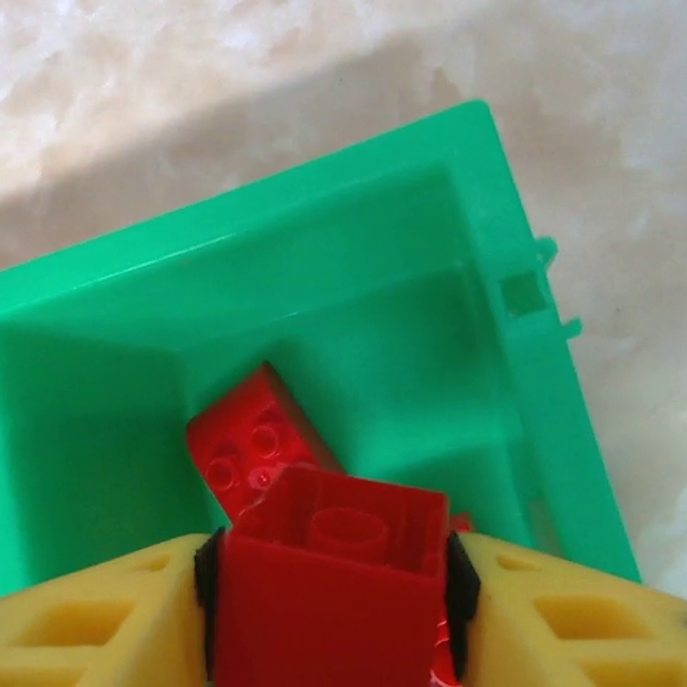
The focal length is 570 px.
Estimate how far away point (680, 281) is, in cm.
15.6
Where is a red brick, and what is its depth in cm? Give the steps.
Pixel: (254, 430)
Edges: (207, 480), (303, 416)
Apparent span = sqrt((303 - 207)^2 + (480 - 416)^2) = 115 px
Physical span: about 3.4 cm
Distance = focal length * physical span / apparent span = 570 * 3.4 / 115 = 16.9 cm
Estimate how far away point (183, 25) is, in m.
0.203
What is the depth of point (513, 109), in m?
0.171
